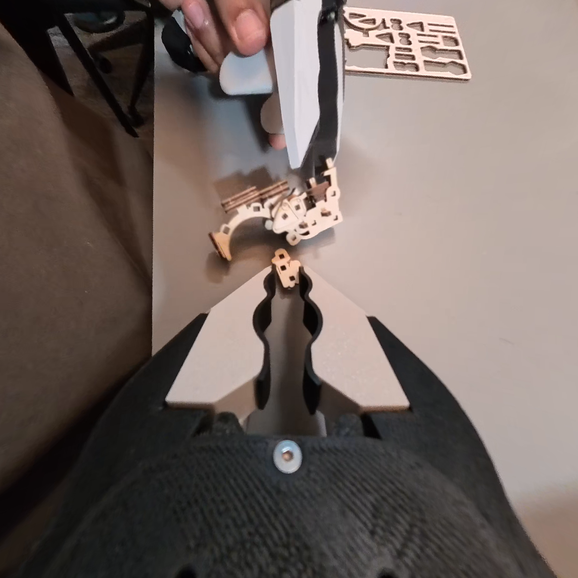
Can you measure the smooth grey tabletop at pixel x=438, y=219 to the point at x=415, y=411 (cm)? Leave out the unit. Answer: 16.6
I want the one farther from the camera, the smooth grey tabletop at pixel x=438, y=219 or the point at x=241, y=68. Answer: smooth grey tabletop at pixel x=438, y=219
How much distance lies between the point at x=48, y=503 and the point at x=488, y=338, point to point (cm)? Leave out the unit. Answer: 26.0
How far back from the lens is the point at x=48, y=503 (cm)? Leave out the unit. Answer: 11.9
